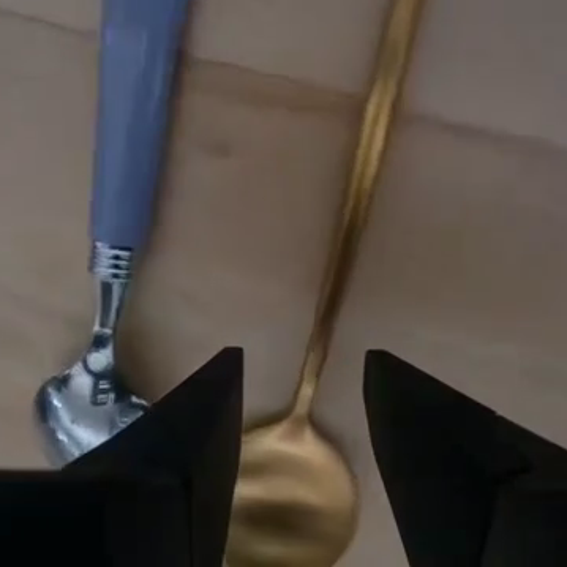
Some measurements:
### Should someone who says the pale blue handle at 130,157 appears left of the gripper in the wrist camera view be corrected?
no

### Relative to the pale blue handle at 130,157, is a leftward gripper move in the camera view a move away from or toward it?
toward

